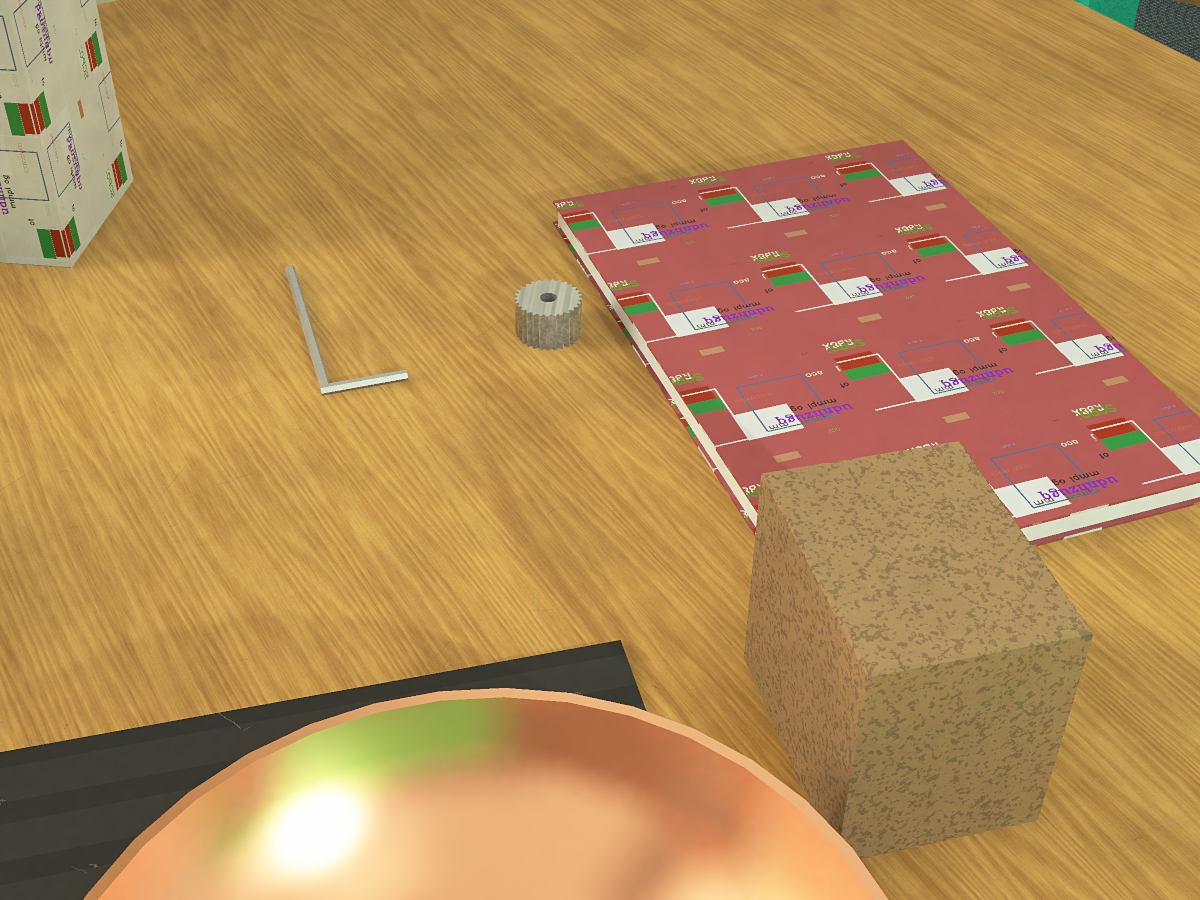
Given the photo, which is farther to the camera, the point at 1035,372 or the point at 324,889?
the point at 1035,372

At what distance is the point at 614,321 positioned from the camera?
0.582 meters

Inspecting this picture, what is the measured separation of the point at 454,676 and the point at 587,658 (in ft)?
0.127

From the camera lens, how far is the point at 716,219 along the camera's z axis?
0.620 meters

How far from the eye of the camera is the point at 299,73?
29.31 inches

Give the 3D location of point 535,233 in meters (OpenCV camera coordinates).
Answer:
(-0.026, -0.089, 0.631)

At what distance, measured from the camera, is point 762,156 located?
68.3 centimetres

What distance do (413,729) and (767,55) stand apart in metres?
0.488

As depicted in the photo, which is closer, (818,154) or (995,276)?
(995,276)

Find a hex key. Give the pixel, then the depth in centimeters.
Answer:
(317, 354), 55.9 centimeters

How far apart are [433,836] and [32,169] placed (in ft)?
1.101

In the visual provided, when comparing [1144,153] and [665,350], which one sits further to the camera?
[1144,153]

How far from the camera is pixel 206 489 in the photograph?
0.505 meters

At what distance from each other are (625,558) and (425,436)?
9.1 cm

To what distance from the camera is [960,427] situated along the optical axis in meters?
0.516

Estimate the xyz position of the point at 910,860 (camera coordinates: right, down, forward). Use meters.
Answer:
(0.080, 0.105, 0.394)

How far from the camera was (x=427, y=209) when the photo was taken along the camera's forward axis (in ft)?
2.118

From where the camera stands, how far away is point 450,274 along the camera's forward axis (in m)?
0.607
